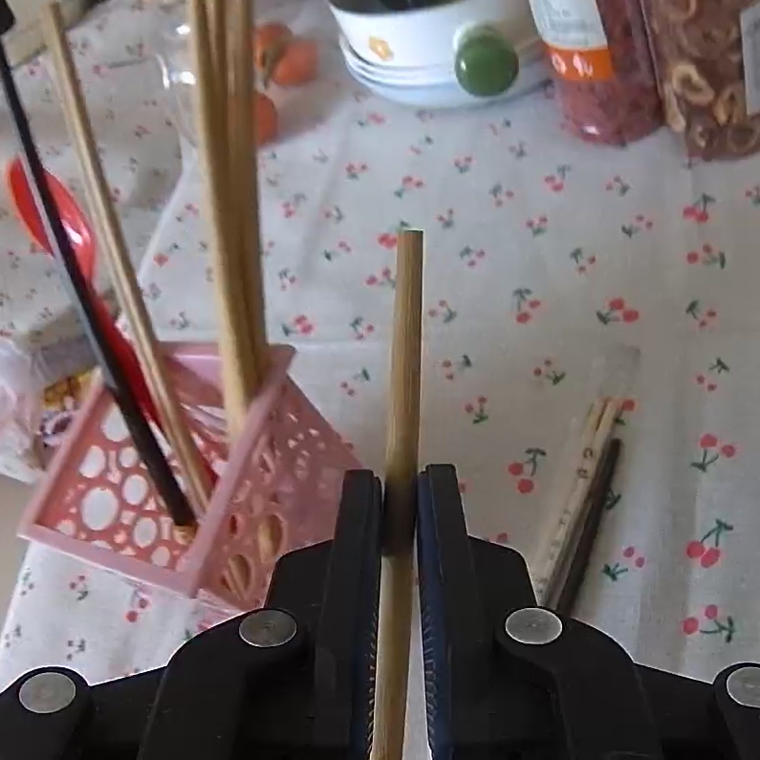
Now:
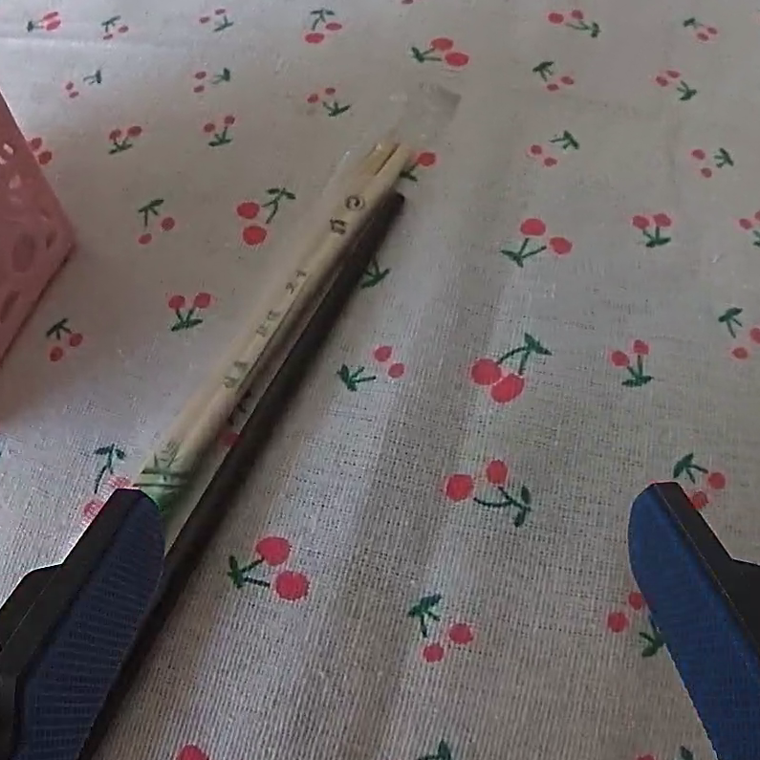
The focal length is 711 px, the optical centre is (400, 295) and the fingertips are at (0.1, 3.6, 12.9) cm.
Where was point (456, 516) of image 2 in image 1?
[691, 643]
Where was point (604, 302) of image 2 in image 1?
out of view
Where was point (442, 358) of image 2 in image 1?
[666, 547]
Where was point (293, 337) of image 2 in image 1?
[570, 555]
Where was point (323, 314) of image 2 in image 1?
[586, 536]
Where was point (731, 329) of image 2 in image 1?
out of view
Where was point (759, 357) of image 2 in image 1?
out of view
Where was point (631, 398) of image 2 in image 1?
out of view
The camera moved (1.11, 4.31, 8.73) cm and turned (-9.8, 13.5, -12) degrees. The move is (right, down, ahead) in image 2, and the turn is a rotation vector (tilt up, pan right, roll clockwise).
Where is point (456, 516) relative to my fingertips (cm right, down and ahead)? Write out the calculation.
Same point in image 1: (691, 643)
Lens distortion: too large to triangulate
Depth ~ 13.5 cm
Right of the camera = (x - centre x) * depth / focal length = (456 - 400) * 13.5 / 711 = 1.1 cm
Down from the camera = (y - centre y) * depth / focal length = (516 - 295) * 13.5 / 711 = 4.2 cm
Offset = (right, down, depth) - fingertips = (1.1, 4.2, 13.5) - (0.1, 3.6, 12.9) = (1.0, 0.6, 0.6) cm
If I closed now, would that point be between the fingertips? yes
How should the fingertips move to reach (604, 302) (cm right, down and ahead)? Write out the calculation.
Same point in image 1: out of view, so can't triangulate
Depth ~ 15.9 cm
Right of the camera = (x - centre x) * depth / focal length = (604 - 400) * 15.9 / 711 = 4.6 cm
Down from the camera = (y - centre y) * depth / focal length = (302 - 295) * 15.9 / 711 = 0.2 cm
Offset = (right, down, depth) - fingertips = (4.6, 0.2, 15.9) - (0.1, 3.6, 12.9) = (4.5, -3.4, 3.0) cm
If I closed now, would that point be between the fingertips? no
